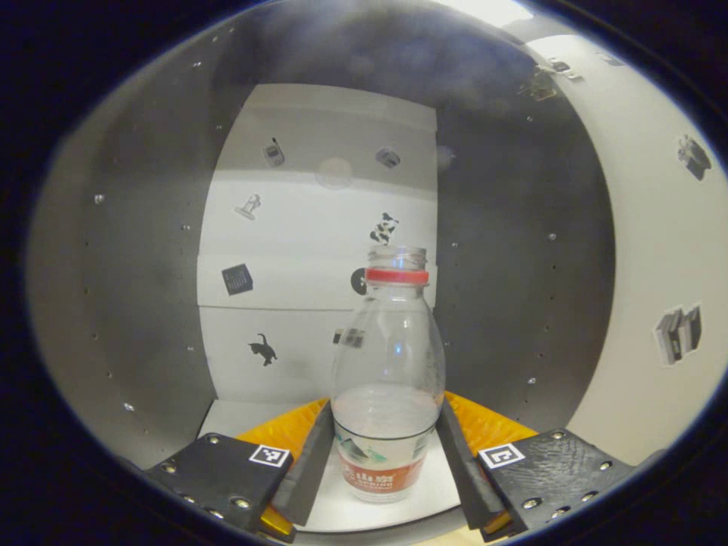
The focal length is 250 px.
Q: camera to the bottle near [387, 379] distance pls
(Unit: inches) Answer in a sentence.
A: The bottle near [387, 379] lies at roughly 3.8 inches from the camera.
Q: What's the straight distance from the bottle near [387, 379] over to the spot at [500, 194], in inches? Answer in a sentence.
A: The real-world distance between the bottle near [387, 379] and the spot at [500, 194] is approximately 10.5 inches.
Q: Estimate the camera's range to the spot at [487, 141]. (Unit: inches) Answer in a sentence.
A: The spot at [487, 141] sits 10.0 inches from the camera.
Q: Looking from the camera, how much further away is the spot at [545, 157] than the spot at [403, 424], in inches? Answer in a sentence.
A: In this image, the spot at [545, 157] is behind the spot at [403, 424] by roughly 2.9 inches.
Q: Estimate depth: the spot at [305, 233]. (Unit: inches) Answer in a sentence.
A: The spot at [305, 233] has a depth from the camera of 13.1 inches.
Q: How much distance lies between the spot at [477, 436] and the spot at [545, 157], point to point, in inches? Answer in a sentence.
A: The distance from the spot at [477, 436] to the spot at [545, 157] is 10.9 inches.
